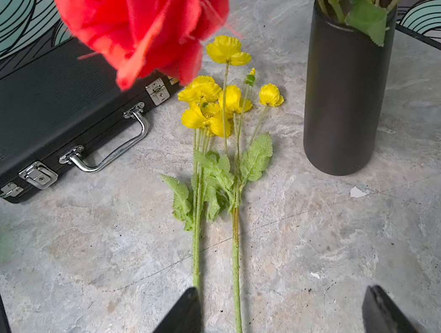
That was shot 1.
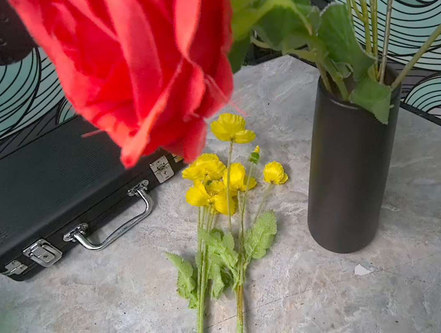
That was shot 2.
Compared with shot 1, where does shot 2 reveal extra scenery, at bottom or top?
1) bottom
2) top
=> 2)
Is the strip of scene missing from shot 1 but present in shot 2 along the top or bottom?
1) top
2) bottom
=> 1)
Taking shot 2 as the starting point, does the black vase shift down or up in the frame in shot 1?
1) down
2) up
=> 2)
